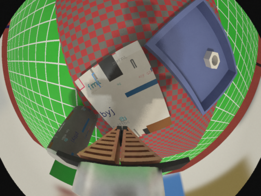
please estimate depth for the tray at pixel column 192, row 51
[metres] 0.116 metres
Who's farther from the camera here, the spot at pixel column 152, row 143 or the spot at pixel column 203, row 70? The spot at pixel column 152, row 143
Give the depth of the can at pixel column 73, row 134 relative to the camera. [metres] 0.114 metres
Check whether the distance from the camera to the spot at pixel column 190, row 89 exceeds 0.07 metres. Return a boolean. True
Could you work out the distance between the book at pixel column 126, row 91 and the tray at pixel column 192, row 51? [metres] 0.137 metres
